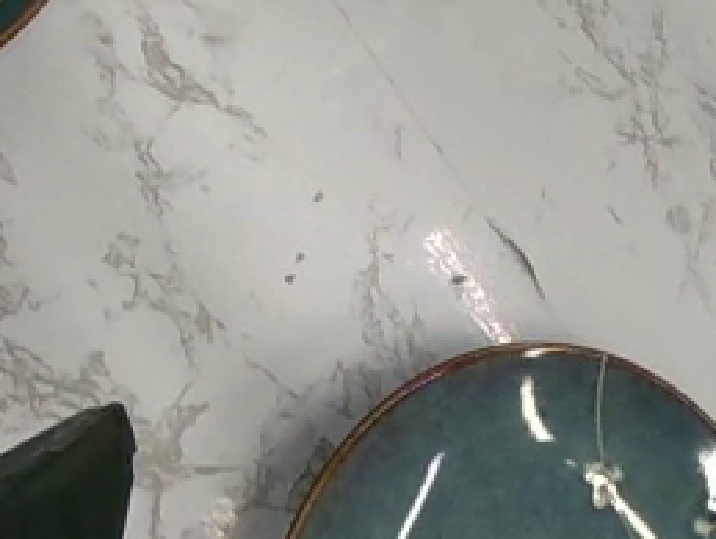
Of point column 584, row 200 and point column 211, row 355, the more remote from the camera is point column 584, row 200.
The z-distance from the camera to point column 117, row 255 is 13 in.
The z-distance from the camera to point column 12, row 532 is 4 in.
